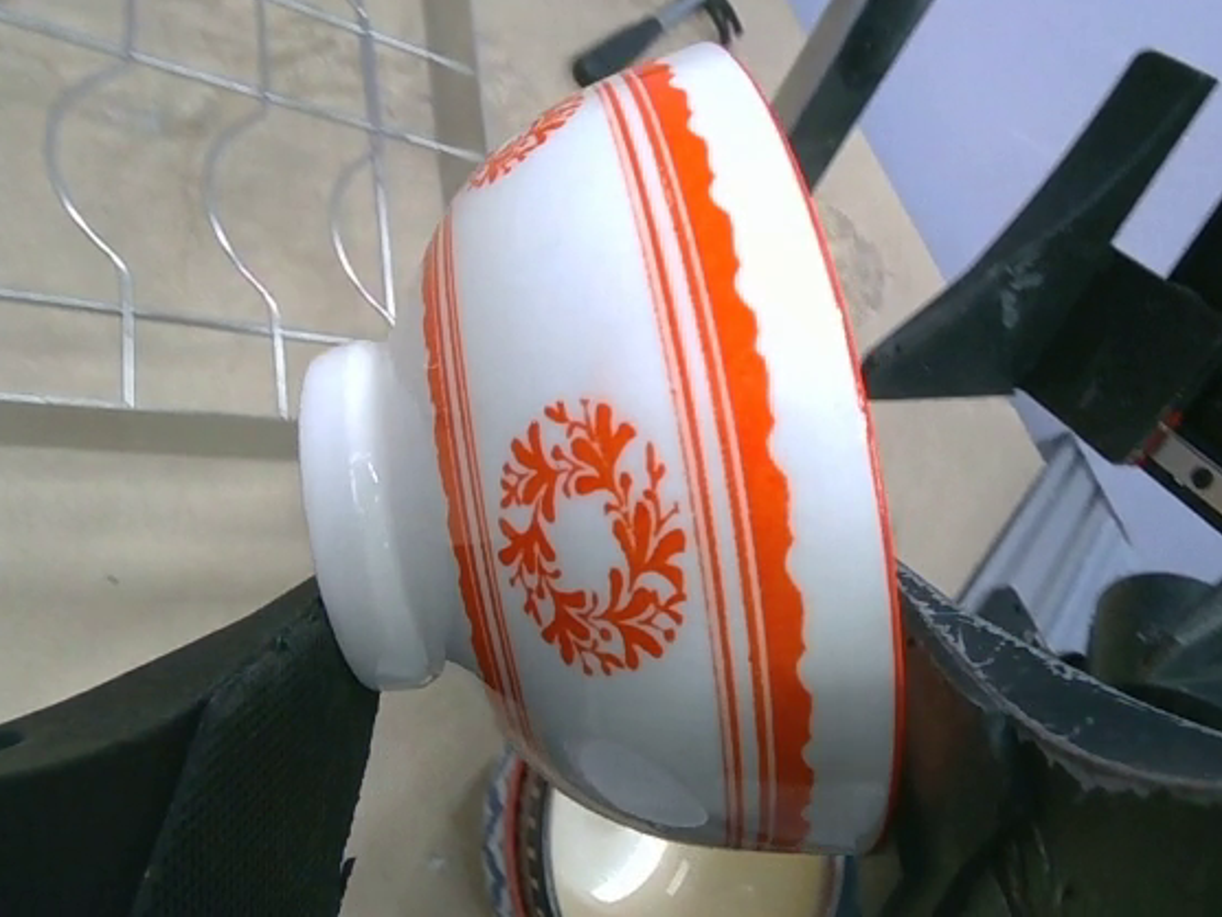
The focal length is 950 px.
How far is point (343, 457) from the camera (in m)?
0.103
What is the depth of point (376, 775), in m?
0.084
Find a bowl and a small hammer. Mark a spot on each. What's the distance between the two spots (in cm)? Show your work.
Bowl: at (593, 468), depth ≈ 9.0 cm
Small hammer: at (650, 27), depth ≈ 51.8 cm
Difference in the image plane ≈ 21.1 cm
Depth difference = 51.8 − 9.0 = 42.8 cm
Total distance = √(difference in the image plane² + depth difference²) = √(21.1² + 42.8²) = 47.7 cm
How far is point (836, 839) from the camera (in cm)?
7.7
